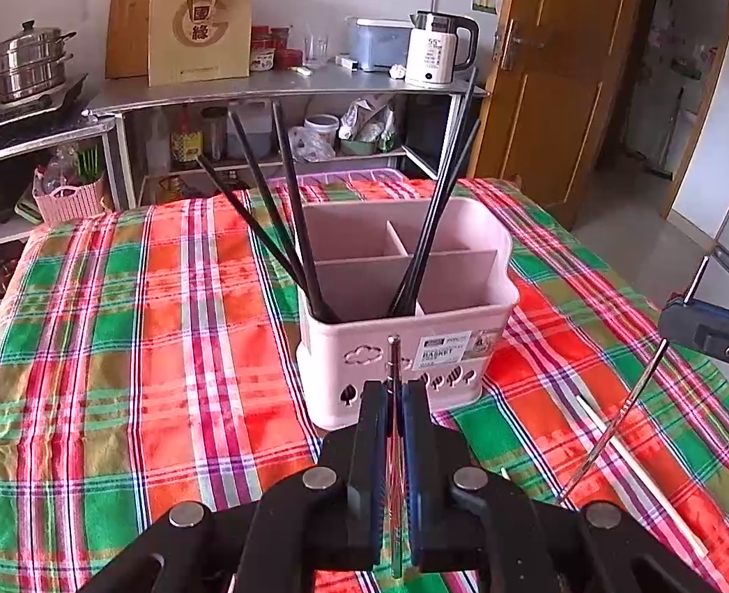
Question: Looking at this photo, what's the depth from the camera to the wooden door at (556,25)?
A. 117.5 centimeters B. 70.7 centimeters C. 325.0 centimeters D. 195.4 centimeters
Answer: A

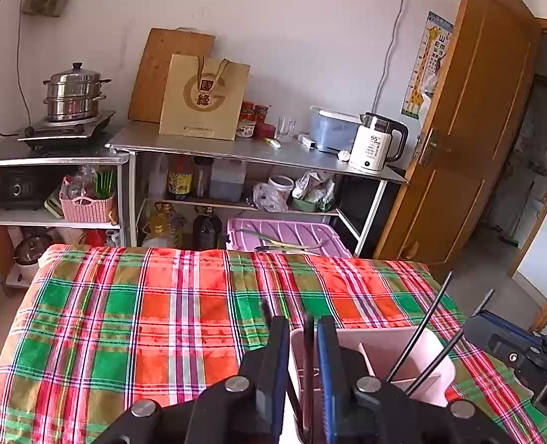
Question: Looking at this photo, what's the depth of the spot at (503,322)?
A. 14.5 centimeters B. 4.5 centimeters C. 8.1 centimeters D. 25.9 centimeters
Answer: A

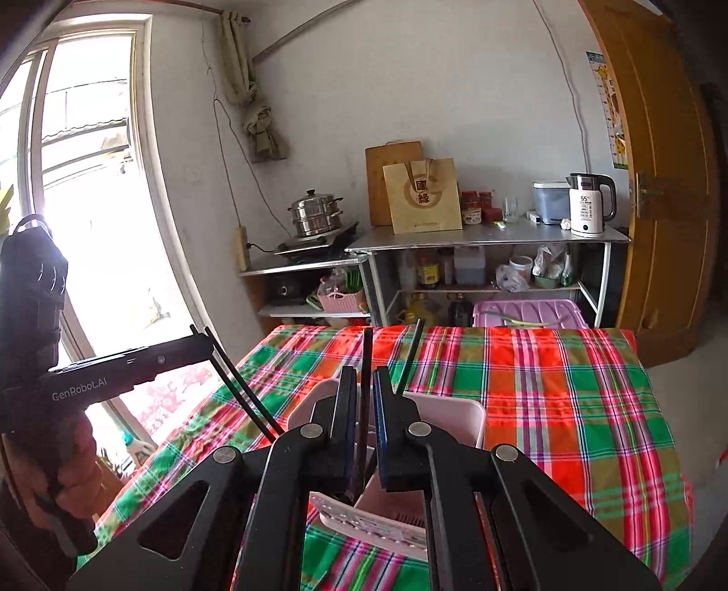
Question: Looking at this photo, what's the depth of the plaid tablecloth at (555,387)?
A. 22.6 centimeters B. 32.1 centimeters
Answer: B

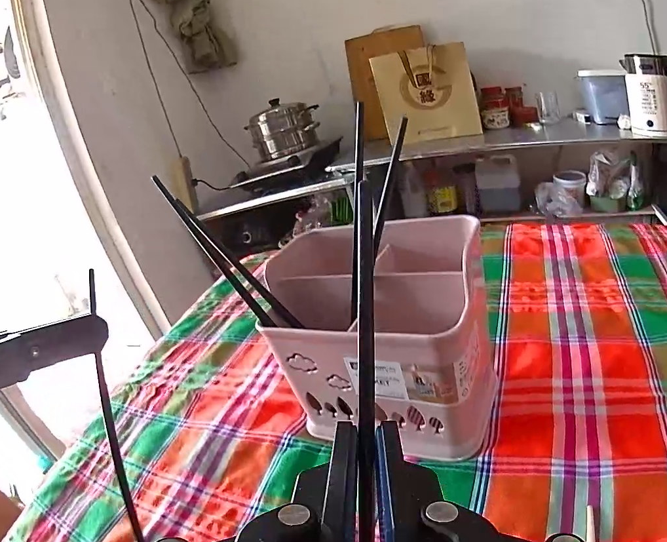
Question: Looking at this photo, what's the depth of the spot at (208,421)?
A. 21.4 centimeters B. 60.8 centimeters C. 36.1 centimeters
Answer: C

